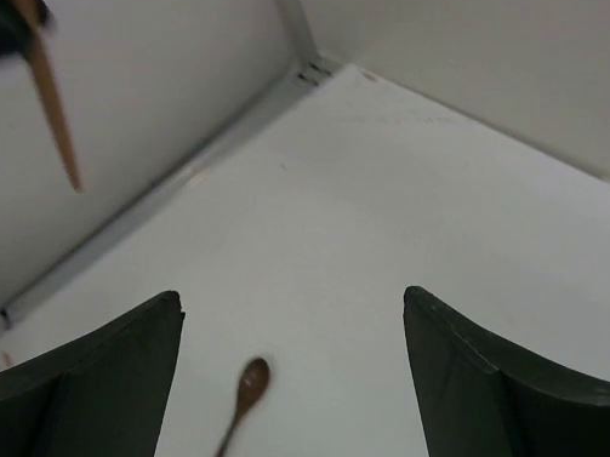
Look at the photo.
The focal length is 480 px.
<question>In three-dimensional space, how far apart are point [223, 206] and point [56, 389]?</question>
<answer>Approximately 60.6 centimetres.</answer>
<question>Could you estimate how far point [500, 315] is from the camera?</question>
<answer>Somewhere near 47.2 centimetres.</answer>
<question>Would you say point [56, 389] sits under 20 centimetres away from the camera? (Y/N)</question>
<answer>Y</answer>
